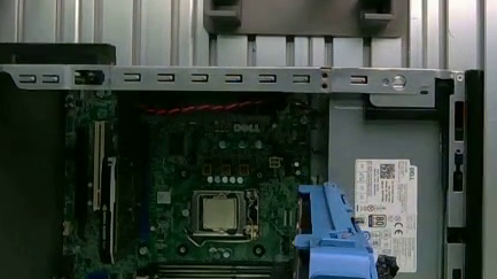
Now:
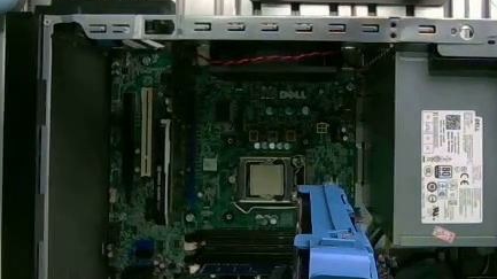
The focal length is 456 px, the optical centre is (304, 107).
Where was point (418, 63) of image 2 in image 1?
[352, 112]
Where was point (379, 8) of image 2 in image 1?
[335, 40]
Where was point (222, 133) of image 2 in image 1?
[175, 166]
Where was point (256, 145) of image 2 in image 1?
[209, 178]
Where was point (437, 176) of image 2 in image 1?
[371, 225]
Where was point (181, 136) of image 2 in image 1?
[130, 172]
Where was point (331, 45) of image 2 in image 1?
[262, 94]
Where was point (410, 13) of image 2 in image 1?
[366, 46]
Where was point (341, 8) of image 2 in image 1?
[297, 40]
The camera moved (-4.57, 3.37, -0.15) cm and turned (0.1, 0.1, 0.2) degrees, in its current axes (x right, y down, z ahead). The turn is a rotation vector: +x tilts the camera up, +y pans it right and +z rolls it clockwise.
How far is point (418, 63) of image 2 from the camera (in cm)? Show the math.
Same point in image 1: (352, 112)
Lens distortion: small
Without the rotation = (352, 112) rotated by (-0.1, -0.1, -0.2) degrees = (351, 113)
Parallax in x = 351 - 418 = -67 px
Pixels from centre = 351 - 304 = 47 px
Depth = (focal length * move right - pixels from centre * move ahead) / parallax = (456 * (-4.57) - 47 * (-0.15)) / (-67) = (-2083.92 - (-7.05)) / (-67) = -2076.87 / (-67) = 31.0 cm
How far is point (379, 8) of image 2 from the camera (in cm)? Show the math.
Same point in image 1: (335, 40)
Lens distortion: small
Without the rotation = (335, 40) rotated by (-0.1, -0.1, -0.2) degrees = (334, 41)
Parallax in x = 334 - 379 = -45 px
Pixels from centre = 334 - 304 = 30 px
Depth = (focal length * move right - pixels from centre * move ahead) / parallax = (456 * (-4.57) - 30 * (-0.15)) / (-45) = (-2083.92 - (-4.5)) / (-45) = -2079.42 / (-45) = 46.2 cm
